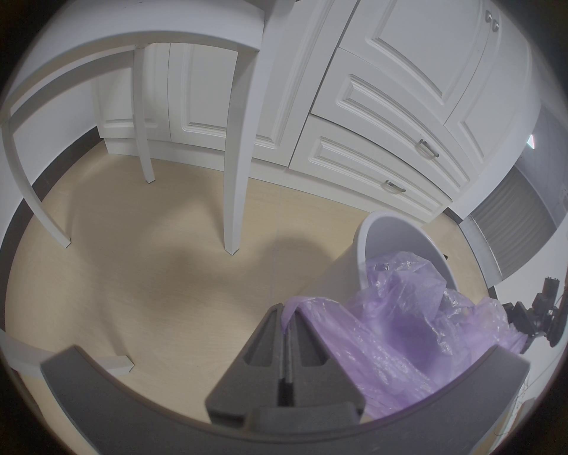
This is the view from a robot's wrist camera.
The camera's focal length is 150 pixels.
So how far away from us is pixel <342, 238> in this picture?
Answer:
0.481 m
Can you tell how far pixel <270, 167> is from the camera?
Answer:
0.486 m
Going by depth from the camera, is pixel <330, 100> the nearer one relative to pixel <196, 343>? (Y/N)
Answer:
N
